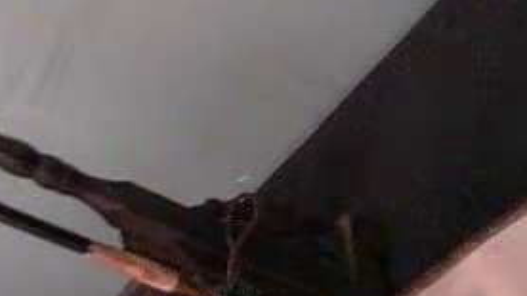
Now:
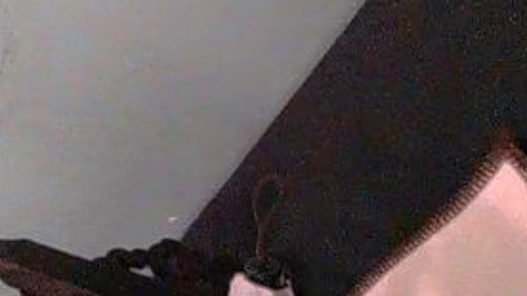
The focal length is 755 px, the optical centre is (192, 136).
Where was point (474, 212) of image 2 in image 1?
out of view
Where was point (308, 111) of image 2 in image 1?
[399, 76]
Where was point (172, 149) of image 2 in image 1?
[252, 107]
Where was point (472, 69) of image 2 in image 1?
out of view
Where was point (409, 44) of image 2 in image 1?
[518, 13]
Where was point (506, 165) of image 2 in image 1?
out of view
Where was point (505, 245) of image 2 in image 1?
out of view
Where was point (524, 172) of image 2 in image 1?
out of view
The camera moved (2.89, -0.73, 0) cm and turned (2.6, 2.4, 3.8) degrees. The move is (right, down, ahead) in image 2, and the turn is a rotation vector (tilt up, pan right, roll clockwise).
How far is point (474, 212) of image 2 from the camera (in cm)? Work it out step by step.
Same point in image 1: out of view, so can't triangulate
Estimated depth ≈ 26.4 cm
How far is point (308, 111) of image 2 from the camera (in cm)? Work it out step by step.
Same point in image 1: (399, 76)
Lens distortion: small
With the camera's turn undone = (399, 76) rotated by (-2.6, -2.4, -3.8) degrees = (362, 98)
Shift in x = 362 - 308 = 54 px
Pixels from centre = 362 - 192 = 170 px
Depth = (focal length * move right - pixels from centre * move ahead) / shift = (755 * 2.89 - 170 * 0) / 54 = (2181.95 - 0) / 54 = 2181.95 / 54 = 40.4 cm
